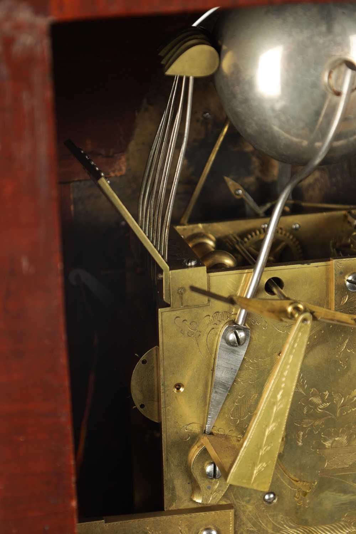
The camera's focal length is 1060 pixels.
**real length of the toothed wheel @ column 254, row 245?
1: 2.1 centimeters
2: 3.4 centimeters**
2

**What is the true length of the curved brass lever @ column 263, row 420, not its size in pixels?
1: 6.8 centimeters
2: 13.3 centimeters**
1

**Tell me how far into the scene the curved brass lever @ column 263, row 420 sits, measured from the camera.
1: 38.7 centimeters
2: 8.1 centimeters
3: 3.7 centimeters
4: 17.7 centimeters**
1

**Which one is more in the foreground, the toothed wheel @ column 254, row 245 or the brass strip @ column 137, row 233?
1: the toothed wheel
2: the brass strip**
2

